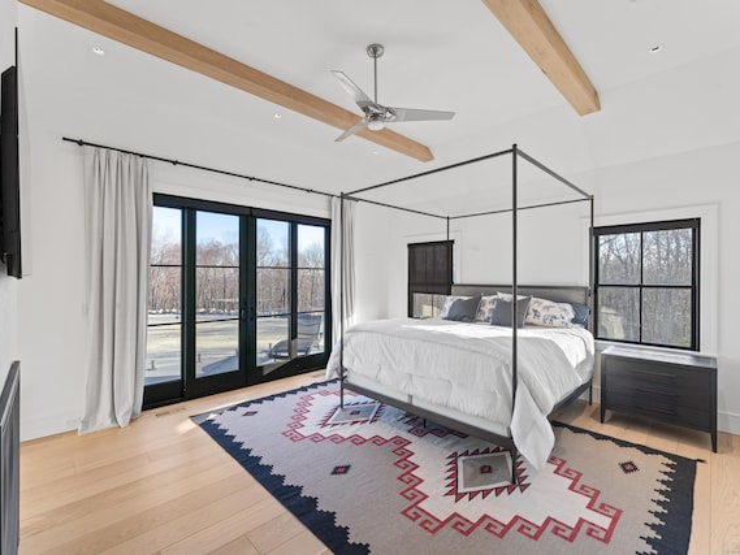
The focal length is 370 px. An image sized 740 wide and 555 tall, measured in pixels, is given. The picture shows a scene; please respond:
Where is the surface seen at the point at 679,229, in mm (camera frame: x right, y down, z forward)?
(2930, -458, 3604)

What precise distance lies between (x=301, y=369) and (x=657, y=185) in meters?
4.51

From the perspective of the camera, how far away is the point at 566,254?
426cm

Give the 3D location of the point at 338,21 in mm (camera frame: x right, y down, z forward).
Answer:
(-206, -1638, 2329)

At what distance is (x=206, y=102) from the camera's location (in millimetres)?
3203

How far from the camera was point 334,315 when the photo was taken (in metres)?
5.24

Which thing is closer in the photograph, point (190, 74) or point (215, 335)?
point (190, 74)

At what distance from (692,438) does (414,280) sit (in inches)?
143

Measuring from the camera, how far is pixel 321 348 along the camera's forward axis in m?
5.27

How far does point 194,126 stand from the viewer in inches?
136

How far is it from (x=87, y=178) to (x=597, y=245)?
5.13 m

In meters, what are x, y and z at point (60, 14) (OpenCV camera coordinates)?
(-1.78, -1.50, 2.02)

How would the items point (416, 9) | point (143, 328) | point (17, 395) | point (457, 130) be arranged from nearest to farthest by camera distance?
point (17, 395) < point (416, 9) < point (143, 328) < point (457, 130)

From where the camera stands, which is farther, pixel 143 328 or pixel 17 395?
pixel 143 328

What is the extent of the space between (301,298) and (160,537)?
129 inches

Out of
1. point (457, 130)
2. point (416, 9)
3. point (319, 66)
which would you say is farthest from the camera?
point (457, 130)

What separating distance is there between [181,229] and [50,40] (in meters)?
1.83

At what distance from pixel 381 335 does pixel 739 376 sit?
10.0 feet

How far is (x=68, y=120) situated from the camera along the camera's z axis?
116 inches

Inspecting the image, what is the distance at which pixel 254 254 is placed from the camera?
14.5ft

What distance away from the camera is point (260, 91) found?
2.89m

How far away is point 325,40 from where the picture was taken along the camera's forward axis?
2508 mm

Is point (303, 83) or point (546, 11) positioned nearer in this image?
point (546, 11)
